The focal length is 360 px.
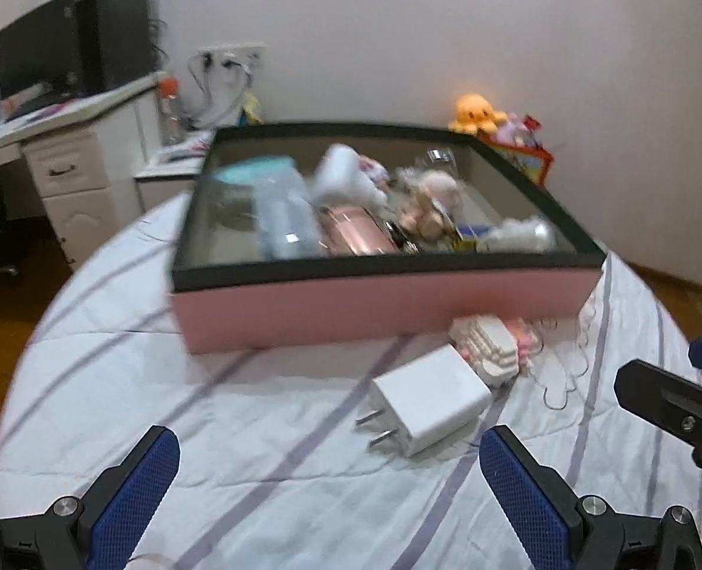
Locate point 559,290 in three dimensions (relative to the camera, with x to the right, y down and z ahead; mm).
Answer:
(143, 0, 220)

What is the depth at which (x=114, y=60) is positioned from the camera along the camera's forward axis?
2.618 feet

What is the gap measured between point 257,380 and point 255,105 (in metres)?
1.203

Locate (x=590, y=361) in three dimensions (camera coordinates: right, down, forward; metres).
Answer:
(0.170, 0.048, 0.211)

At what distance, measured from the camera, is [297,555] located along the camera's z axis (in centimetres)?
11.5

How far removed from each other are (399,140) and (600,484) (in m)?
0.358

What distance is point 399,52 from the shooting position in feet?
3.602

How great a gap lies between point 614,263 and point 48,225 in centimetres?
231.6

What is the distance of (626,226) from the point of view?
4.915 feet

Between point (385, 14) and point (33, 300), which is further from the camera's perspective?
point (33, 300)

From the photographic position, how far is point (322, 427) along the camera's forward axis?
6.47 inches

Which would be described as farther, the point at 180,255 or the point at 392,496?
the point at 180,255

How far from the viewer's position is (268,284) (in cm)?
17.1

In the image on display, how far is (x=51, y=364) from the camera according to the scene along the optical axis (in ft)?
0.537

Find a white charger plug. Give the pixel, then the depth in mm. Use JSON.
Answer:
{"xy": [429, 402], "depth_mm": 160}

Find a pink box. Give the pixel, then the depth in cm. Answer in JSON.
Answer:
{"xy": [382, 305], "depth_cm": 19.4}

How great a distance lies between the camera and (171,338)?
0.634ft

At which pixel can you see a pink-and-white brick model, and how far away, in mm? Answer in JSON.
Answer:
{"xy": [491, 346], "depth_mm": 185}

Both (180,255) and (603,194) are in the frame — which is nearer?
(180,255)

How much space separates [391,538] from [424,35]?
1383mm
